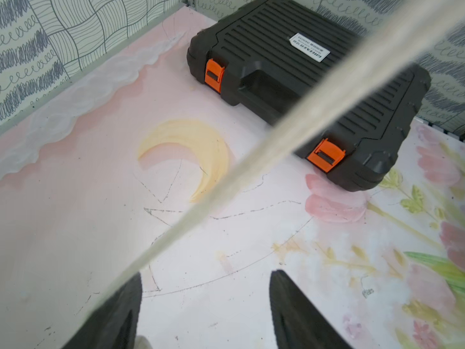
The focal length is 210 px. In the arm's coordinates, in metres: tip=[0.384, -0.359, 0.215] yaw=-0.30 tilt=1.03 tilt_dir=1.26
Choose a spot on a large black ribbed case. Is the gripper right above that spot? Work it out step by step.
Large black ribbed case: at (270, 73)
Where the gripper would land: (201, 296)
Offset right in the picture ≈ 0.111 m
Offset up in the picture ≈ 0.299 m
Picture right, in the arm's axes = (cos(yaw), sin(yaw)) = (cos(-0.30), sin(-0.30)) = (0.955, -0.296)
Picture up, in the arm's axes = (-sin(yaw), cos(yaw)) = (0.296, 0.955)
Move = offset right × picture right + offset up × picture up = 0.111 × (0.955, -0.296) + 0.299 × (0.296, 0.955) = (0.195, 0.253) m
Target = tip + move = (0.384, -0.359) + (0.195, 0.253) = (0.579, -0.106) m
Distance to move = √(0.195² + 0.253²) = 0.319 m
Lined up (within 0.02 m)? 0.319 ≥ 0.02, so no
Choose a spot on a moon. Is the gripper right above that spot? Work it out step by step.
Moon: at (191, 133)
Where the gripper would land: (201, 296)
Offset right in the picture ≈ -0.021 m
Offset up in the picture ≈ 0.232 m
Picture right, in the arm's axes = (cos(yaw), sin(yaw)) = (cos(-0.30), sin(-0.30)) = (0.955, -0.296)
Picture up, in the arm's axes = (-sin(yaw), cos(yaw)) = (0.296, 0.955)
Move = offset right × picture right + offset up × picture up = -0.021 × (0.955, -0.296) + 0.232 × (0.296, 0.955) = (0.049, 0.228) m
Target = tip + move = (0.384, -0.359) + (0.049, 0.228) = (0.433, -0.131) m
Distance to move = √(0.049² + 0.228²) = 0.233 m
Lined up (within 0.02 m)? 0.233 ≥ 0.02, so no
